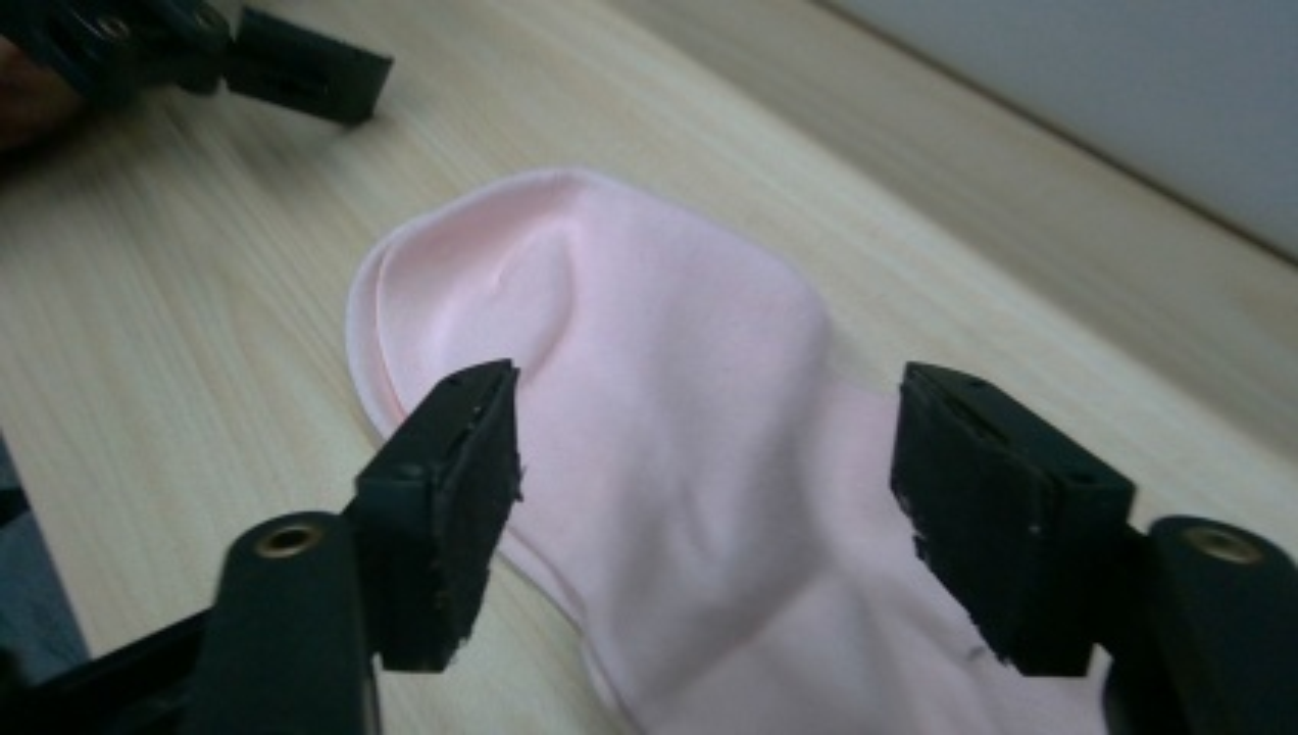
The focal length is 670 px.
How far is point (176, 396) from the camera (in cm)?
17.2
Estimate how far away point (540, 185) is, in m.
0.188
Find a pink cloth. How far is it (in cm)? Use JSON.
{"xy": [708, 528], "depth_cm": 14.2}
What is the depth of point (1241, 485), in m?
0.133
